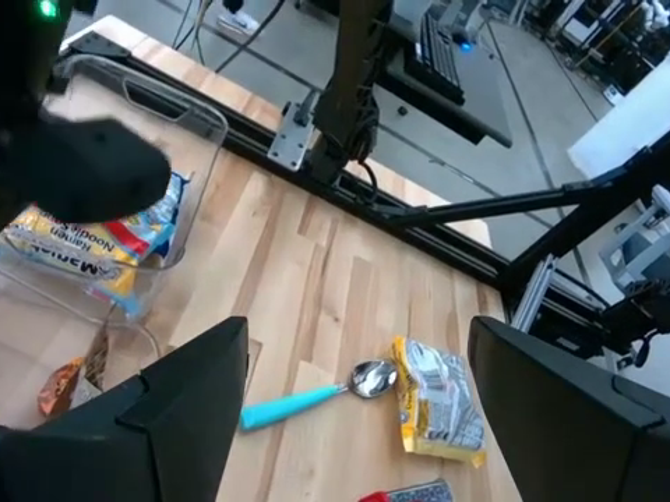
Q: closer to camera: pixel column 559, row 314 or pixel column 306, row 478? Answer in a sentence.
A: Of pixel column 559, row 314 and pixel column 306, row 478, the one in front from the camera's view is pixel column 306, row 478.
Q: Pixel column 77, row 145 — depth? Answer in a sentence.
A: Pixel column 77, row 145 is at a depth of 0.179 m.
Q: What depth does the camera see pixel column 479, row 184 at? Answer in a sentence.
A: In this image, the depth of pixel column 479, row 184 is roughly 3.036 m.
Q: Give me the depth of pixel column 55, row 218. Answer in a sentence.
A: In this image, the depth of pixel column 55, row 218 is roughly 0.174 m.
Q: Is the camera closer to pixel column 473, row 163 than to pixel column 205, row 269?
A: No
Q: How far are pixel column 77, row 145 and pixel column 559, row 314 from each other? Answer in a sentence.
A: From pixel column 77, row 145 to pixel column 559, row 314 it is 0.786 m.
